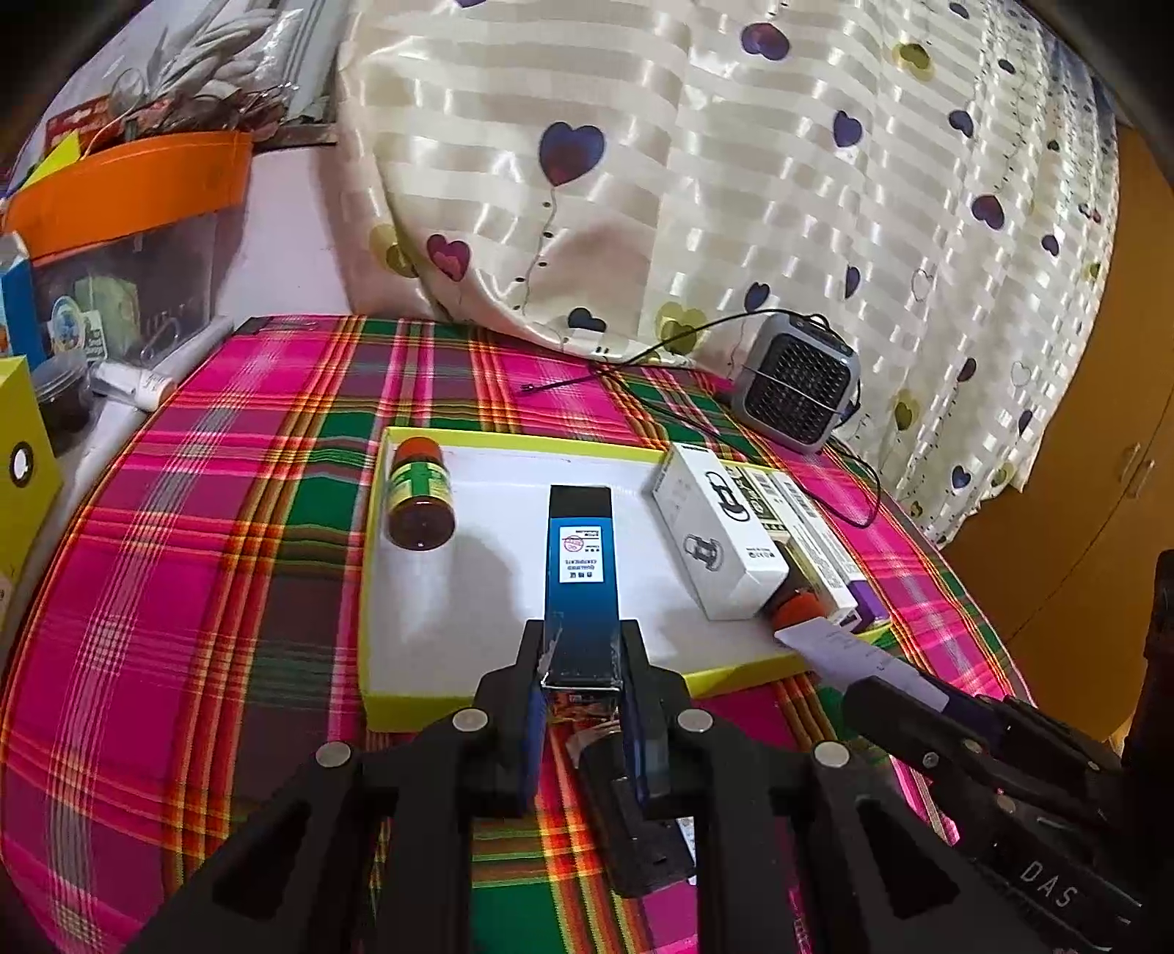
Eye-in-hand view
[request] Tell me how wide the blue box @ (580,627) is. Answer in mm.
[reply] roughly 16 mm
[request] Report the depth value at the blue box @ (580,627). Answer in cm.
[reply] Maybe 10 cm.
